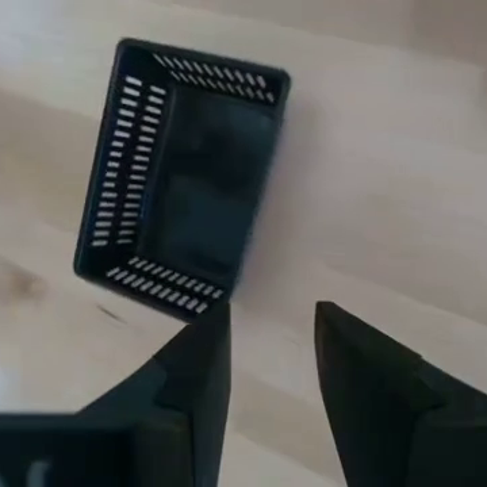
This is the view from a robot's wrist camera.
(1) What distance separates the black basket at <196, 102> from the camera?
Solution: 31.5 cm
(2) From the wrist cam's point of view, where is the black basket at <196, 102> relative to the gripper's aim, horizontally and vertically?
Solution: 3.8 cm left / 4.0 cm up
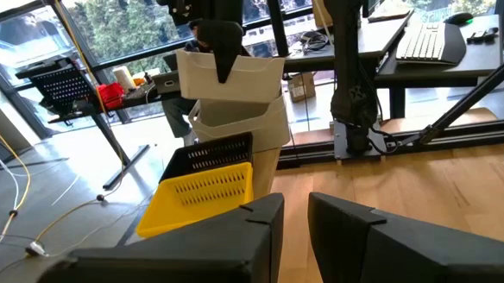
(3) What distance separates the yellow basket at <198, 195> from the camera?
Solution: 46.1 cm
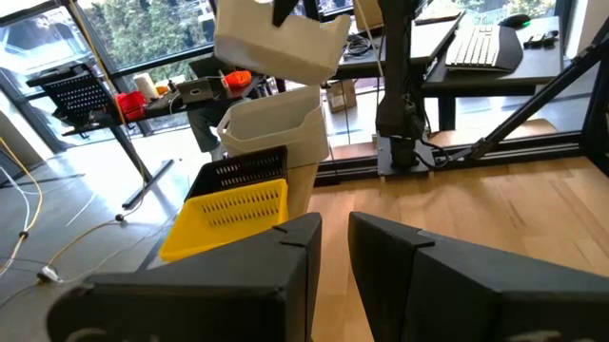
(4) What distance separates the black slatted basket at <254, 167> from the camera?
Solution: 51.2 cm
